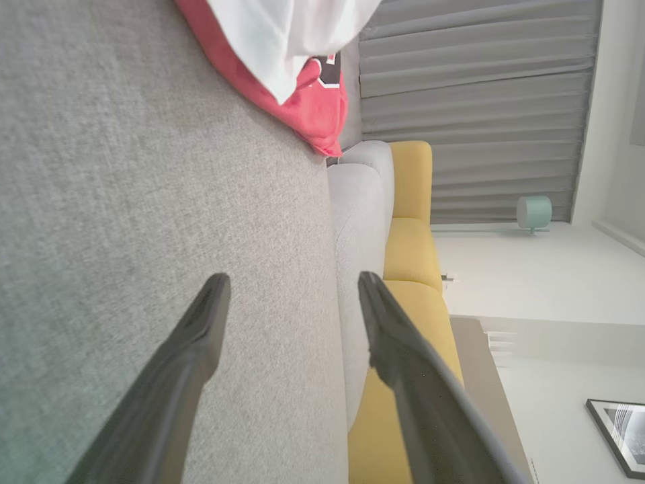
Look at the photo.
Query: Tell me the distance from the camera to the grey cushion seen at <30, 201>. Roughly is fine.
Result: 0.07 m.
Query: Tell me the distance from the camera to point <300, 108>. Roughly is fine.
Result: 0.20 m.
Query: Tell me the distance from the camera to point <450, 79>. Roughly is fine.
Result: 3.30 m.
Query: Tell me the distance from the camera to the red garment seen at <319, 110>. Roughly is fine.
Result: 0.23 m.
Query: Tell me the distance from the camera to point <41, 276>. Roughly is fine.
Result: 0.08 m.
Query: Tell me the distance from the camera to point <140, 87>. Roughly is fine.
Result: 0.10 m.
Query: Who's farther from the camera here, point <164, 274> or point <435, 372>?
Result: Point <164, 274>.
